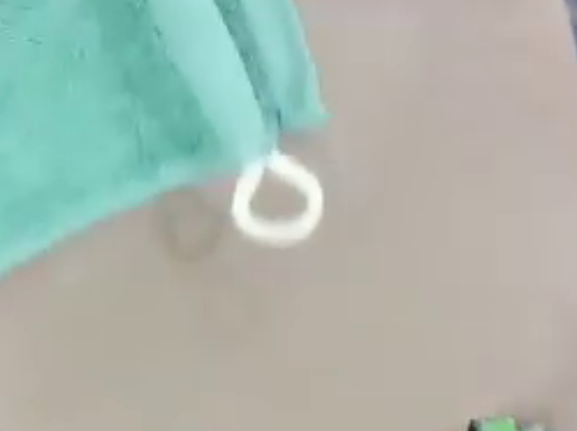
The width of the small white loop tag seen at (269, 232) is 3.4 cm.
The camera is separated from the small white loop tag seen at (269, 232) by 30.8 cm.
